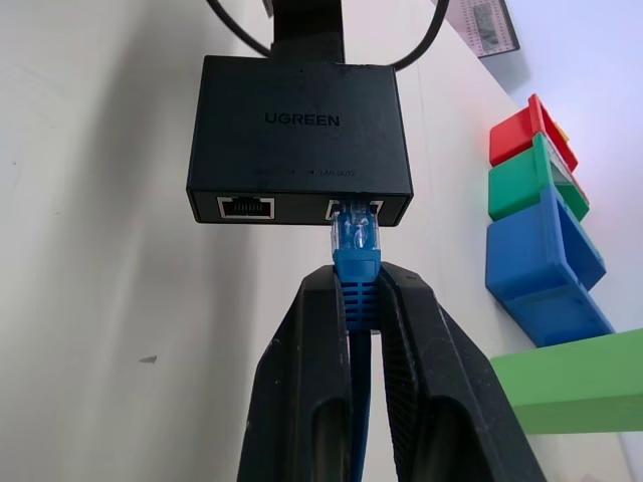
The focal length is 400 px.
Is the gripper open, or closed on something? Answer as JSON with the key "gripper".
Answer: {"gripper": "closed on something"}
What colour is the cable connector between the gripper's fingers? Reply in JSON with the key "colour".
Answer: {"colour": "blue"}
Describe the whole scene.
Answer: A black gripper holds a network cable by its plug, at one of the ports of a dark UGREEN device on a pale surface. Red, green and blue plastic bins stand in a row to the right, with a light green object below them. Part of a flat item with a printed panel shows in the top right corner.
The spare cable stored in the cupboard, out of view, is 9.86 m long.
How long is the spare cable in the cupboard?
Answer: 9.86 m
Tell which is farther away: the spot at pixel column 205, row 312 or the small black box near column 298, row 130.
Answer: The spot at pixel column 205, row 312.
